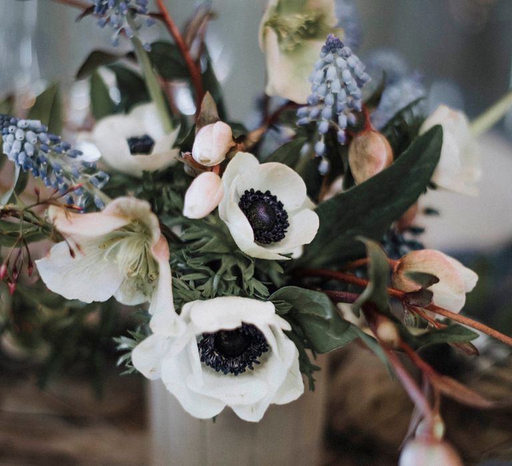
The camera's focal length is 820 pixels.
> distance from camera to the green leaf @ column 373, row 204?
Roughly 0.395 m.
> Determine whether the green leaf @ column 373, row 204 is narrower than 0.011 m. Yes or no?
No.
> Please give distance of the white ceramic vase @ column 239, row 434 from the muscari stem @ column 153, row 84.
Roughly 0.193 m.
> how long the green leaf @ column 373, row 204 in real life
Roughly 0.093 m.
